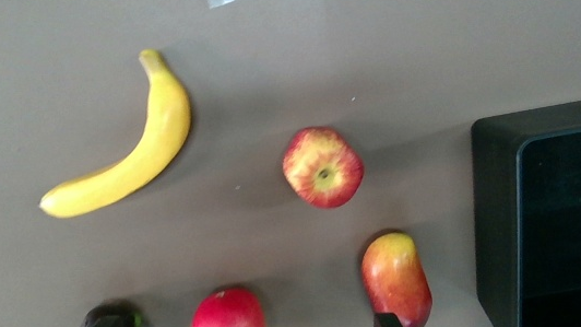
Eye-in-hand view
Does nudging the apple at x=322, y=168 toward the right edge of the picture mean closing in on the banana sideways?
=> No.
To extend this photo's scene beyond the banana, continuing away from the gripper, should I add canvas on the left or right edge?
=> Left.
